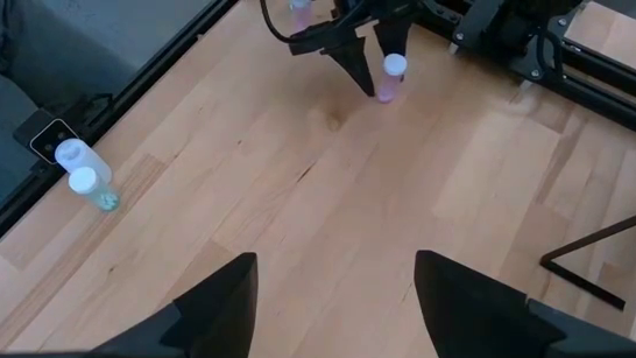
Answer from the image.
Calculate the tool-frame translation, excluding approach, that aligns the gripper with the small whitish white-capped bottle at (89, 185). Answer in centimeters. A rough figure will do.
23 cm left and 5 cm down
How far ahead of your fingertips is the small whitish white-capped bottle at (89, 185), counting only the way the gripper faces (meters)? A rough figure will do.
0.25 m
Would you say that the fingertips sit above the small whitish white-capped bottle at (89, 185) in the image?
no
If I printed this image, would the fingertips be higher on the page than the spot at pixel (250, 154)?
no
